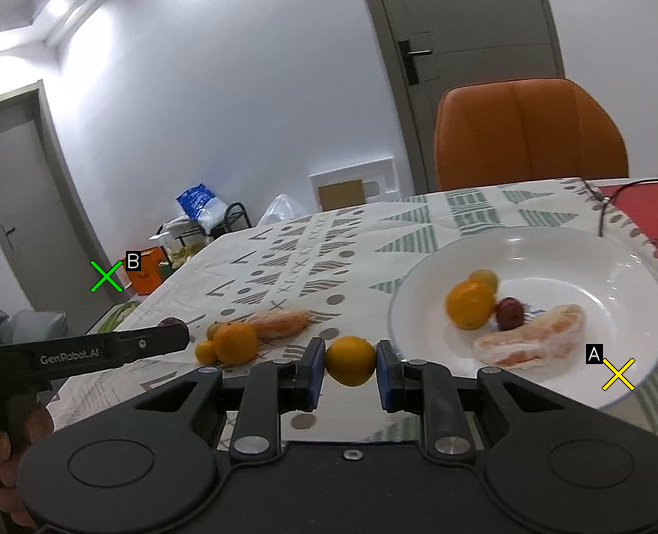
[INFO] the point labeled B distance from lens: 2.4 meters
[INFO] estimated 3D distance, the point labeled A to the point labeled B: 3.0 meters
